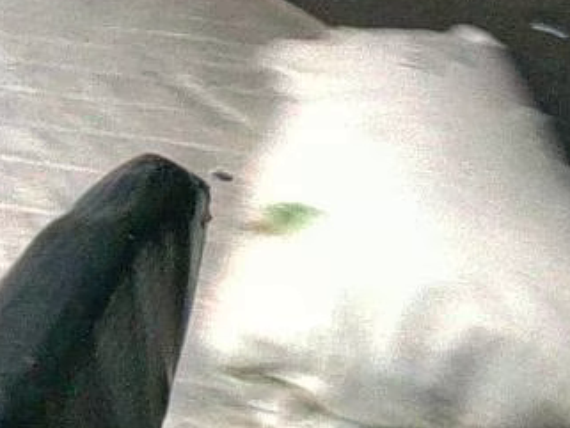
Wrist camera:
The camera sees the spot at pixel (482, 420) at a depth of 54.5 centimetres.
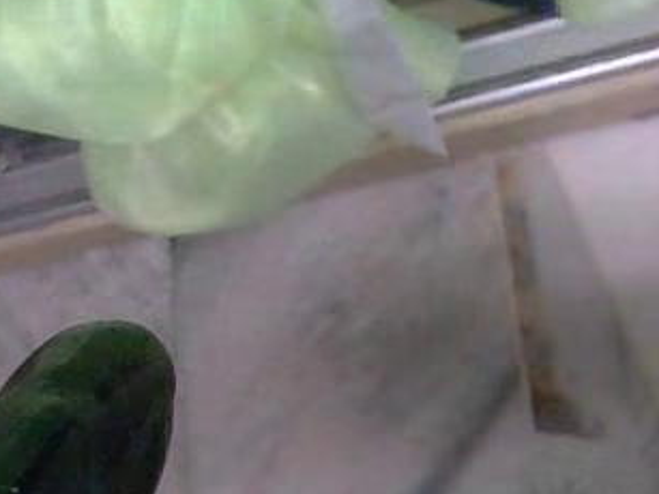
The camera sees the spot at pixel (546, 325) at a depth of 64.8 centimetres.
